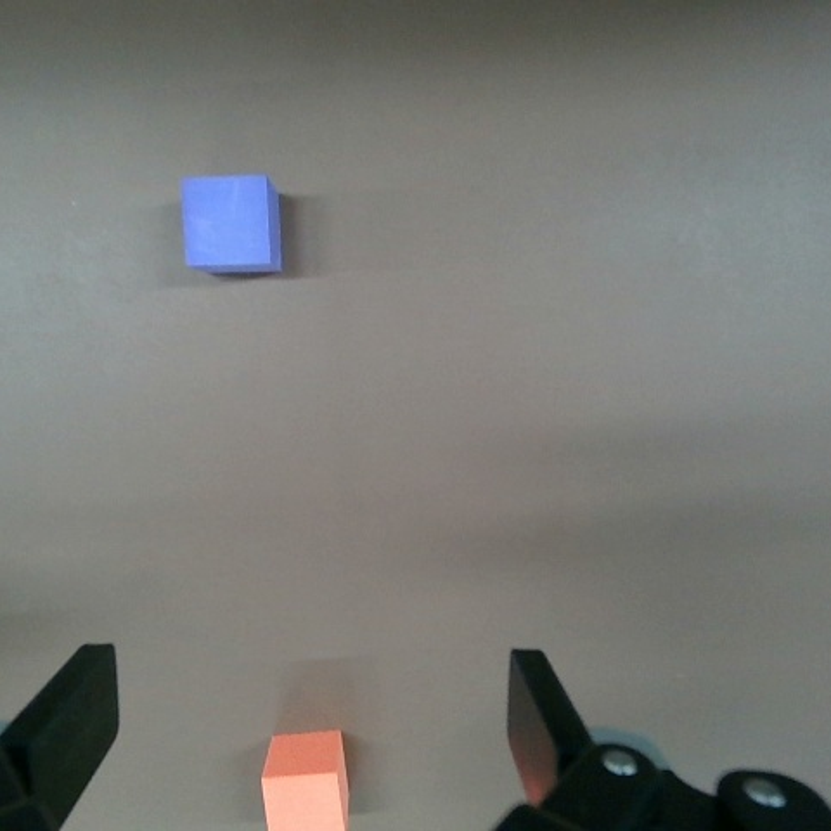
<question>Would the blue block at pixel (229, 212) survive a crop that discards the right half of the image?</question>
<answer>yes</answer>
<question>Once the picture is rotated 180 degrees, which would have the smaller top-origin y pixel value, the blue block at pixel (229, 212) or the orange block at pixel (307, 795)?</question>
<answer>the orange block</answer>
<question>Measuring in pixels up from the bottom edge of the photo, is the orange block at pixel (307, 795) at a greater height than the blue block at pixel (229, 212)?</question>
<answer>no</answer>
